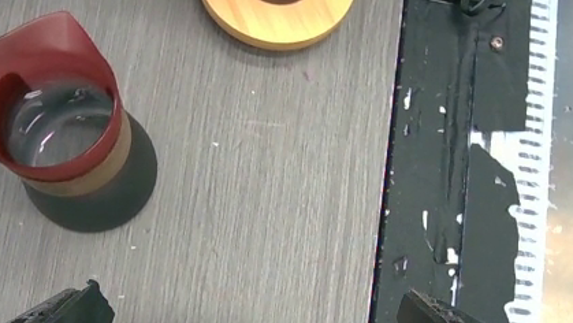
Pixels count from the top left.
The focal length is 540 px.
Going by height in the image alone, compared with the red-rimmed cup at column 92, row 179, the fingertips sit lower.
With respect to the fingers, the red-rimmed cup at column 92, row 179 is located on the left.
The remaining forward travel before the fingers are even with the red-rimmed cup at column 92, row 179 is 13 centimetres.
